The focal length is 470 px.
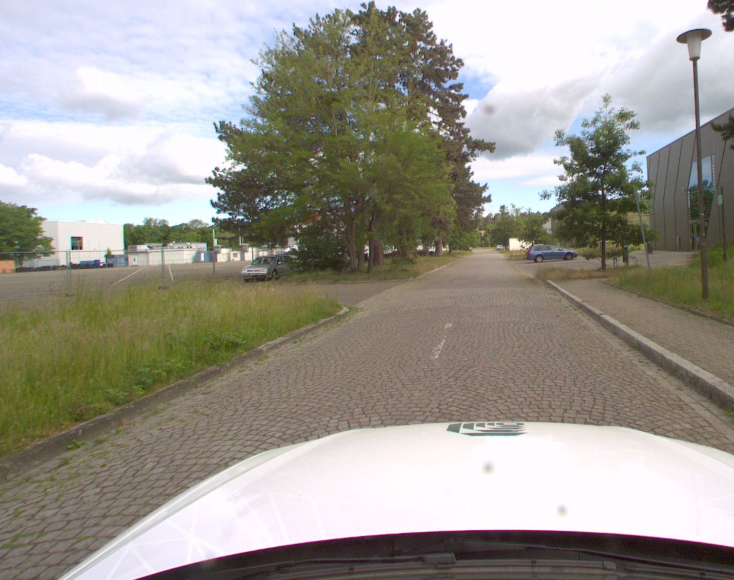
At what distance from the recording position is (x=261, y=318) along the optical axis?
10.1 meters

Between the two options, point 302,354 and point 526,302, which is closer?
point 302,354

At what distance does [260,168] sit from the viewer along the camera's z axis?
1127 inches

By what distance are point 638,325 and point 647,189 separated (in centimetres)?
1223

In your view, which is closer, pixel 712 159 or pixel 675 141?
pixel 712 159

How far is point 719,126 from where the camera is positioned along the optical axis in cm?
1188

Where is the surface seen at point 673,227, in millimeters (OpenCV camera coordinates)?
(27881, -5409, 38081)

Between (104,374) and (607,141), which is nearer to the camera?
(104,374)

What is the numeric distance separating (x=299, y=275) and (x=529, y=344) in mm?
20439

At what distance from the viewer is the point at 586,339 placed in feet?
23.8

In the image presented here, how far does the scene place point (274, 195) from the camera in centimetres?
3529

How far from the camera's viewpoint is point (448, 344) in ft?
24.3

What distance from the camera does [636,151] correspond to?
18.1 meters

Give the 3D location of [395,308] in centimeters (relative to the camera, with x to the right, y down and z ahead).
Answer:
(82, 47, 1302)

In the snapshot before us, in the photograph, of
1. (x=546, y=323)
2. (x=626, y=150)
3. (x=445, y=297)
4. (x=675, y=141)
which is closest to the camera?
(x=546, y=323)

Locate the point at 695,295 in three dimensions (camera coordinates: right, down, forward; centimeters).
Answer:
(673, 18, 859)

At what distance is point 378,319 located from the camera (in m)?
11.0

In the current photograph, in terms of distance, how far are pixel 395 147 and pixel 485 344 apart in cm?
1815

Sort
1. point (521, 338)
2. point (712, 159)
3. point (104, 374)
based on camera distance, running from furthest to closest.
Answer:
point (712, 159)
point (521, 338)
point (104, 374)

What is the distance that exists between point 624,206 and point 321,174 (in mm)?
14500

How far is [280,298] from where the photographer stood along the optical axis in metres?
11.6

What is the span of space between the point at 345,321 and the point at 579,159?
12.8 m

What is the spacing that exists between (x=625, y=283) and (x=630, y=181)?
837 cm
